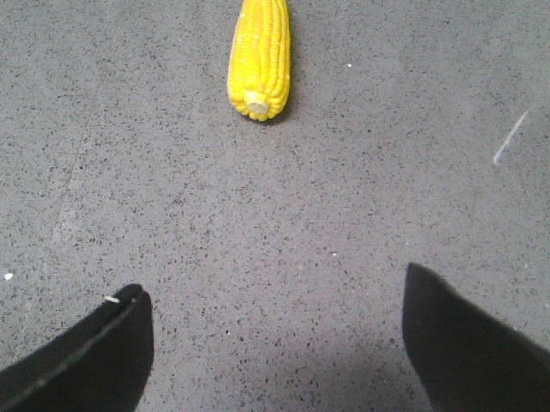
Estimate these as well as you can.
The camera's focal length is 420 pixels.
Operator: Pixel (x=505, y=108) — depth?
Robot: approx. 378 mm
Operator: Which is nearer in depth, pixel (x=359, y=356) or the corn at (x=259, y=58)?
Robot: pixel (x=359, y=356)
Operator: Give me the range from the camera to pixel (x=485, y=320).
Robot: approx. 88 mm
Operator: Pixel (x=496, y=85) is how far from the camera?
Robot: approx. 393 mm
